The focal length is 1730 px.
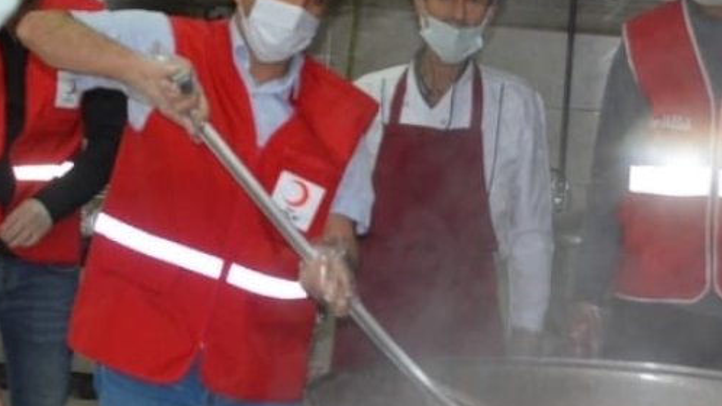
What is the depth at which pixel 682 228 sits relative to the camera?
3192 mm

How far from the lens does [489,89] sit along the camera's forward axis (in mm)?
3630

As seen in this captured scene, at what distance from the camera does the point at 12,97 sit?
11.1ft

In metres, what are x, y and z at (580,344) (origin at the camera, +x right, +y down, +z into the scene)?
(0.41, 0.26, 3.21)

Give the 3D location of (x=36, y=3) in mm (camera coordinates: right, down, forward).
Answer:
(-595, -365, 3192)

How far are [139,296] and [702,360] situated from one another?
1097 millimetres

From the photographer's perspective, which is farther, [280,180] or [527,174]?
[527,174]

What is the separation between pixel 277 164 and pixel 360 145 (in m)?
0.18

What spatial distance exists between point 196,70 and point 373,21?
9.11 ft

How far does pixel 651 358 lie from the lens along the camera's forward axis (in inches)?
129

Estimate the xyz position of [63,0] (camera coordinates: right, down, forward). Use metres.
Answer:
(-0.56, -0.38, 3.25)

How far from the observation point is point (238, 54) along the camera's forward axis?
285 cm

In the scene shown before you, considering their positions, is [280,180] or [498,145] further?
[498,145]

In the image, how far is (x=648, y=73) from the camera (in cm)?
325

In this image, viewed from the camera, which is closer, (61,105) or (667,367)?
(667,367)

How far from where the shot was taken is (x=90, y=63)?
2.60 m

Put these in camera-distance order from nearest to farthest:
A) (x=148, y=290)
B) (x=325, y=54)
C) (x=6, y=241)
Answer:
(x=148, y=290) → (x=6, y=241) → (x=325, y=54)

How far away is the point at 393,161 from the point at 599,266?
54cm

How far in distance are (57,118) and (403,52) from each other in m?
2.23

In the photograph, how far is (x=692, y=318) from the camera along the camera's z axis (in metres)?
3.19

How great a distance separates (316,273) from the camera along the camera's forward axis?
2.55 meters

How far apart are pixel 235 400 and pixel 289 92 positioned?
1.70ft

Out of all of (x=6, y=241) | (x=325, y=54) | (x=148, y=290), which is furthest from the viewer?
(x=325, y=54)
